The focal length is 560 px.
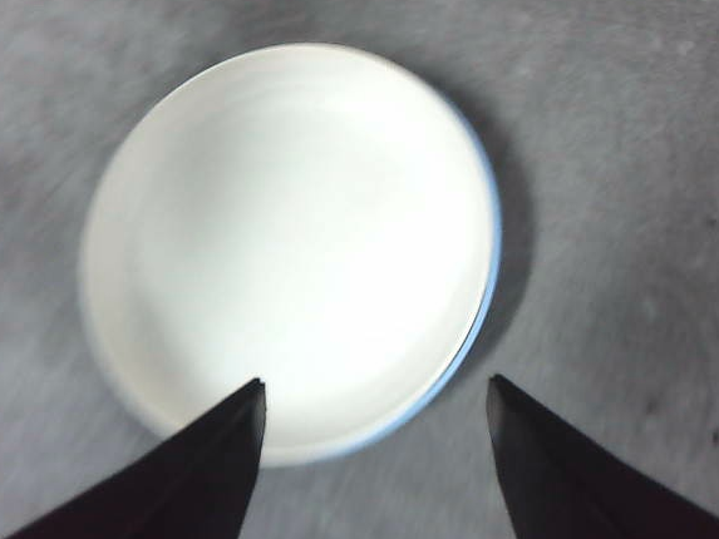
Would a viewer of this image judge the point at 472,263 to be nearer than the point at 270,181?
Yes

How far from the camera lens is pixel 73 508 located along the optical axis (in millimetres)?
76

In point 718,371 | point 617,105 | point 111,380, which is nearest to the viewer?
point 718,371

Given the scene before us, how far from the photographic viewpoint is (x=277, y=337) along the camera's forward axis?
284mm

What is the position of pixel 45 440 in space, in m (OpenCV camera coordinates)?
(-0.180, 0.098, 0.333)

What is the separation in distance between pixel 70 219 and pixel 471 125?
25.6 cm

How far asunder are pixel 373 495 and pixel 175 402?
0.104 m

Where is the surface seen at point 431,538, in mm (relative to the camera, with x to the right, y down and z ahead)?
(31, 116, 246)

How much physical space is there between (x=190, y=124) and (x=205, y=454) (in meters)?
0.263

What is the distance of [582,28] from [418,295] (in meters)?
0.152

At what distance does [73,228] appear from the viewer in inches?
14.29

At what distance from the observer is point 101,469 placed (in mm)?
316

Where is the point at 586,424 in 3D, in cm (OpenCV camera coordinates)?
(9.3, 6.4, 23.2)

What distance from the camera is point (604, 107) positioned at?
25.8 cm

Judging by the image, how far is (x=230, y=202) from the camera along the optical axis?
312mm

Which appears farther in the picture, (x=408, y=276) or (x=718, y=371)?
(x=408, y=276)

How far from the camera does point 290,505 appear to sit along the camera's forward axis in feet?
0.895

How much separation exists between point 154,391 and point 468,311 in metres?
0.158

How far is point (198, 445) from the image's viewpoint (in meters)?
0.092

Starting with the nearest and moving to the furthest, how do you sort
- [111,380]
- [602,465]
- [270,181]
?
[602,465]
[270,181]
[111,380]

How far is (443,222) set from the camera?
0.859 feet

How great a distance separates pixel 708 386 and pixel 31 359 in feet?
1.178
